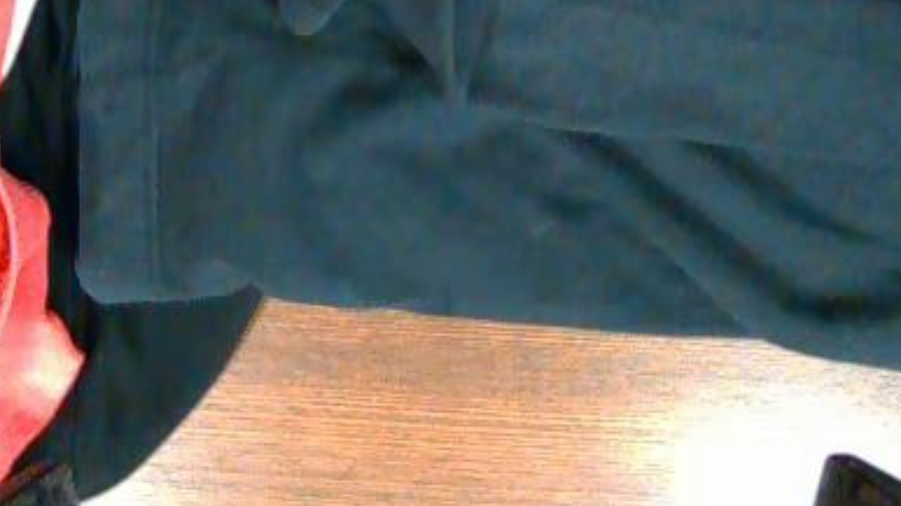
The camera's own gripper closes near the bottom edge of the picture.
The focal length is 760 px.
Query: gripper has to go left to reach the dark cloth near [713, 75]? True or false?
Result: false
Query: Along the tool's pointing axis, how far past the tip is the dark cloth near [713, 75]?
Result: 155 millimeters
